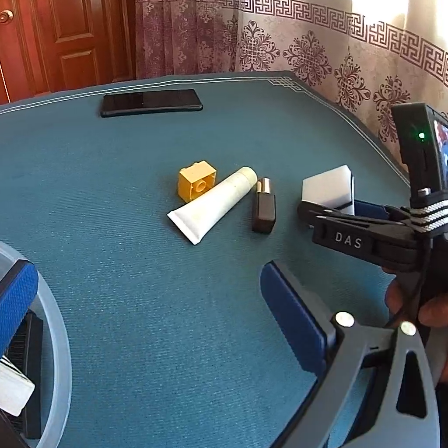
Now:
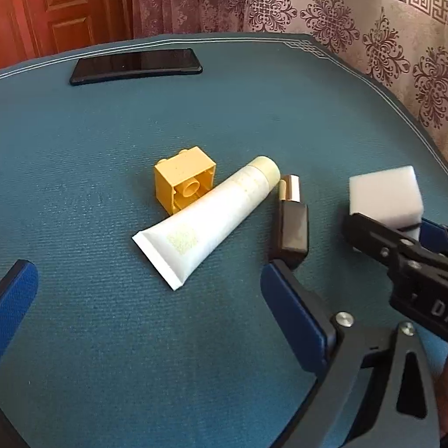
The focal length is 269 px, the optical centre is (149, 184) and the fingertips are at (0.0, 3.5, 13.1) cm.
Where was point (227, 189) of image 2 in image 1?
[223, 186]
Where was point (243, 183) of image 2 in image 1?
[233, 182]
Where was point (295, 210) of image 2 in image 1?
[266, 198]
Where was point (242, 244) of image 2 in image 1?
[234, 219]
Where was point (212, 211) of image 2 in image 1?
[214, 199]
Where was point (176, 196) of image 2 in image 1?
[192, 190]
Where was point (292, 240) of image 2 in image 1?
[264, 215]
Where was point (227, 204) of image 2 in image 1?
[223, 195]
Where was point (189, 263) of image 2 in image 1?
[202, 229]
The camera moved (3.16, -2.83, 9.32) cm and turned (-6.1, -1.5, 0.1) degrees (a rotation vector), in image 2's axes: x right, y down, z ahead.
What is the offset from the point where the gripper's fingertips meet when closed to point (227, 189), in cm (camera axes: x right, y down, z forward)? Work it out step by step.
Same point in image 1: (223, 186)
Lens distortion: small
Corrected for the turn = (223, 186) rotated by (6.1, 1.5, -0.1) degrees = (231, 157)
Shift in y = 157 − 189 = -32 px
Pixels from centre = 157 − 184 = -27 px
Depth = (focal length × move down − pixels from centre × move ahead) / shift = (269 × (-2.83) − (-27) × 9.32) / (-32) = (-761.27 − (-251.64)) / (-32) = -509.63 / (-32) = 15.9 cm
Right of the camera ≈ 4.8 cm
Down from the camera ≈ 0.3 cm
From the fingertips = (right, down, depth) − fingertips = (4.8, 0.3, 15.9) − (0.0, 3.5, 13.1) = (4.8, -3.2, 2.8) cm
Is that point where the fingertips would close? no
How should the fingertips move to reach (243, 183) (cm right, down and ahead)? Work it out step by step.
Same point in image 1: (233, 182)
Lens distortion: small
Corrected for the turn = (233, 182) rotated by (6.1, 1.5, -0.1) degrees = (241, 153)
Shift in y = 153 − 183 = -30 px
Pixels from centre = 153 − 184 = -31 px
Depth = (focal length × move down − pixels from centre × move ahead) / shift = (269 × (-2.83) − (-31) × 9.32) / (-30) = (-761.27 − (-288.92)) / (-30) = -472.35 / (-30) = 15.7 cm
Right of the camera ≈ 5.8 cm
Down from the camera ≈ -0.1 cm
From the fingertips = (right, down, depth) − fingertips = (5.8, -0.1, 15.7) − (0.0, 3.5, 13.1) = (5.8, -3.6, 2.6) cm
Is that point where the fingertips would close? no
